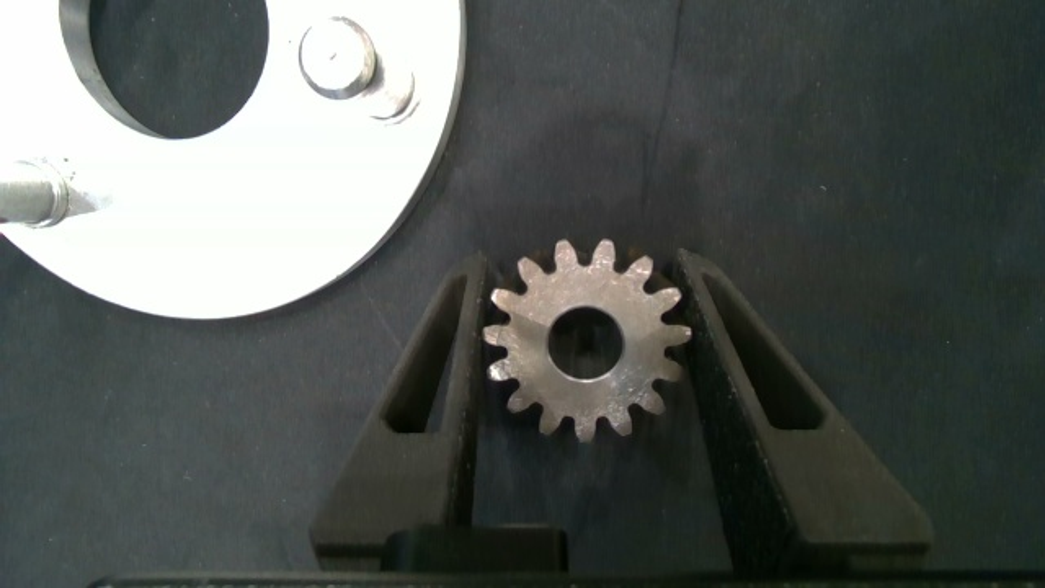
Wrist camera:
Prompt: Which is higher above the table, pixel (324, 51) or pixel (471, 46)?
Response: Pixel (324, 51)

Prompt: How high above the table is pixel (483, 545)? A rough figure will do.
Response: 3 inches

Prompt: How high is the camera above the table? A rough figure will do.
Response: 5 inches

